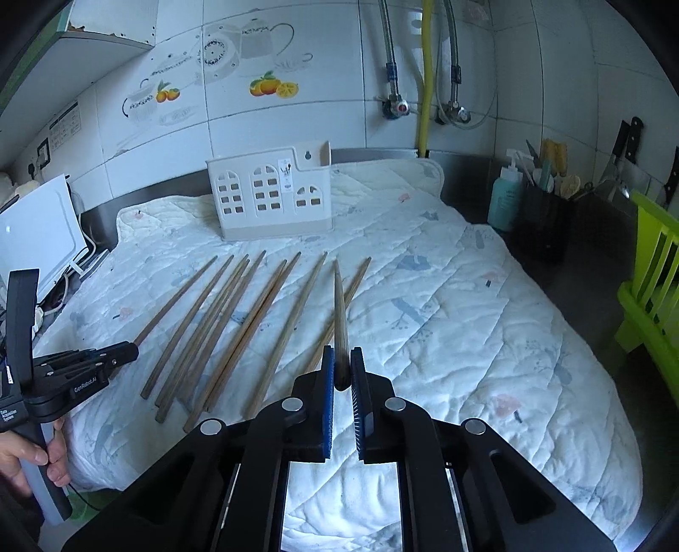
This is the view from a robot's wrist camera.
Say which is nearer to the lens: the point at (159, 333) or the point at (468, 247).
The point at (159, 333) is in front.
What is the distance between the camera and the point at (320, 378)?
Approximately 9.2 centimeters.
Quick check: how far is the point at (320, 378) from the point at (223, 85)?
About 57.7 centimeters apart.
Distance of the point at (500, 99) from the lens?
40.0 centimeters from the camera.
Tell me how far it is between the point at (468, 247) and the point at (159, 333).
Roughly 41.2 centimeters.
